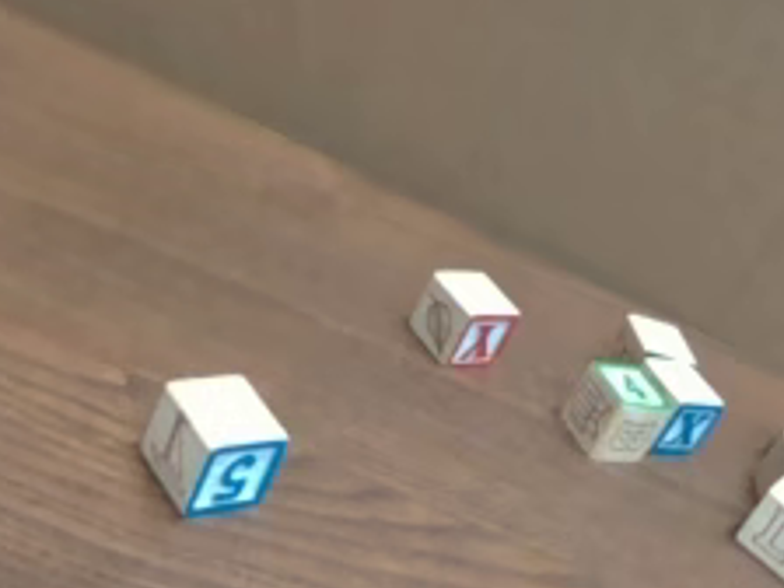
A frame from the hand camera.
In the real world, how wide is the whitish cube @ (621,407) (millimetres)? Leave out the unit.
40
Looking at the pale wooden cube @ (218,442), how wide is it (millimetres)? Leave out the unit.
39
